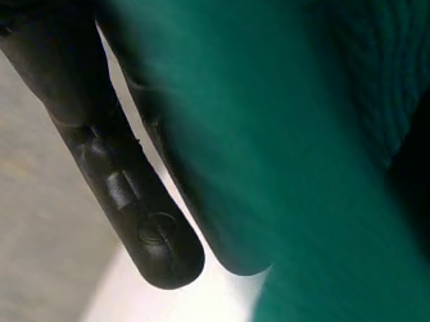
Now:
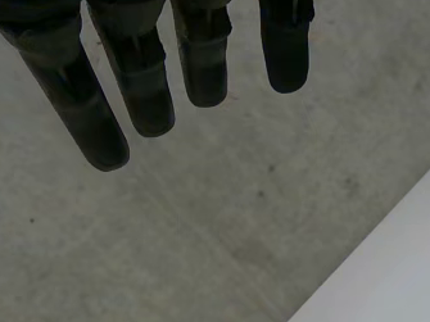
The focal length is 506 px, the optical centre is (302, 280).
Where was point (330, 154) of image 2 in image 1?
out of view
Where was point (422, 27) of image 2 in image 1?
out of view
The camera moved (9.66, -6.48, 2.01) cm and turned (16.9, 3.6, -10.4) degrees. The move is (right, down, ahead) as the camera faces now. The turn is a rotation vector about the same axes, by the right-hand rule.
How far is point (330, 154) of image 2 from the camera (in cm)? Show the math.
In image 1: out of view, so can't triangulate
Estimated depth ≈ 73.4 cm
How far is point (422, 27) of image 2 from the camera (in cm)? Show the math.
In image 1: out of view, so can't triangulate
Estimated depth ≈ 79.2 cm
